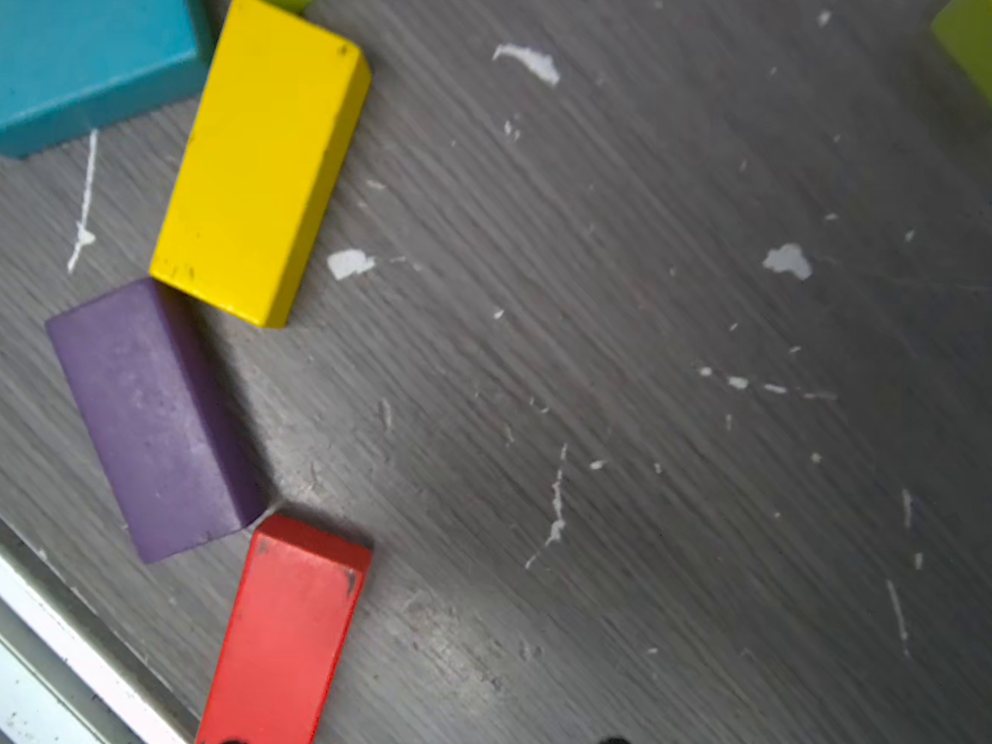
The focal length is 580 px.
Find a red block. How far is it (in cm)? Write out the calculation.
Pixel: (305, 568)
Edges: (227, 634), (334, 669)
Size in pixels = sqrt((334 - 227)**2 + (669 - 634)**2) = 113 px
Physical size ~ 2.8 cm
Depth = focal length * physical size / size in pixels = 580 * 2.8 / 113 = 14.4 cm
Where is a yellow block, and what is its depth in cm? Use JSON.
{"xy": [287, 85], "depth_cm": 12.4}
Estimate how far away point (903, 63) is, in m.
0.126
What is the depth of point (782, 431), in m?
0.140
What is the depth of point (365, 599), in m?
0.156
